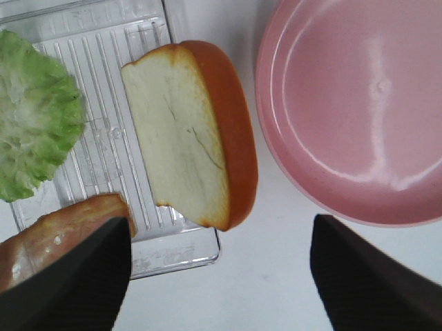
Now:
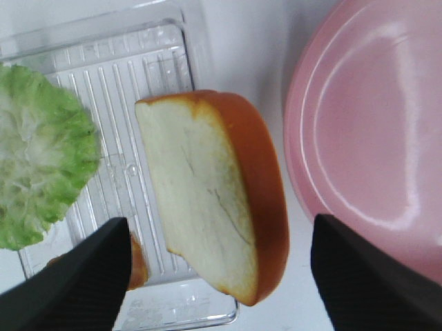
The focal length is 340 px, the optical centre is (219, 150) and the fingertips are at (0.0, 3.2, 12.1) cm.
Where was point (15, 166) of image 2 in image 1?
[5, 125]
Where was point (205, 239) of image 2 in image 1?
[187, 179]
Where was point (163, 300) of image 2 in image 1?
[150, 251]
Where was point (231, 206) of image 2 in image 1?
[205, 138]
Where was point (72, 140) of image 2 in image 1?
[59, 104]
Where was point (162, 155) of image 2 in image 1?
[148, 112]
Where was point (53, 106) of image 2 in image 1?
[40, 72]
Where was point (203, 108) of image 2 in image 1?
[179, 53]
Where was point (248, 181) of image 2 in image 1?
[218, 110]
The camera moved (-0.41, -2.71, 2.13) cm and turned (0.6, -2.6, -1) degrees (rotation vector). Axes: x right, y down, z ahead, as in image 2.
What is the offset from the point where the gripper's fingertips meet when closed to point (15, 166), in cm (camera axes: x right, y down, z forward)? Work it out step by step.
Same point in image 1: (5, 125)
Lens distortion: small
With the camera's turn undone = (5, 125) rotated by (-0.6, 2.6, 1) degrees = (27, 126)
Parallax in y = 126 - 166 = -40 px
Pixels from centre = 126 - 150 = -24 px
Depth = (focal length · move down - pixels from centre · move ahead) / parallax = (340 · (-2.71) - (-24) · 2.13) / (-40) = (-921.4 - (-51.12)) / (-40) = -870.28 / (-40) = 21.8 cm
Right of the camera ≈ -12.9 cm
Down from the camera ≈ 1.0 cm
From the fingertips = (right, down, depth) - fingertips = (-12.9, 1.0, 21.8) - (0.0, 3.2, 12.1) = (-12.9, -2.2, 9.7) cm
Between the fingers? no
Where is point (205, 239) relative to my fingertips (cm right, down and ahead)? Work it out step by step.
Same point in image 1: (187, 179)
Lens distortion: small
With the camera's turn undone = (187, 179) rotated by (-0.6, 2.6, 1) degrees = (202, 182)
Parallax in y = 182 - 239 = -57 px
Pixels from centre = 182 - 150 = 32 px
Depth = (focal length · move down - pixels from centre · move ahead) / parallax = (340 · (-2.71) - 32 · 2.13) / (-57) = (-921.4 - 68.16) / (-57) = -989.56 / (-57) = 17.4 cm
Right of the camera = (x - centre x) · depth / focal length = (205 - 219) · 17.4 / 340 = -0.7 cm
Down from the camera = (y - centre y) · depth / focal length = (239 - 150) · 17.4 / 340 = 4.6 cm
From the fingertips = (right, down, depth) - fingertips = (-0.7, 4.6, 17.4) - (0.0, 3.2, 12.1) = (-0.7, 1.4, 5.3) cm
Between the fingers? no
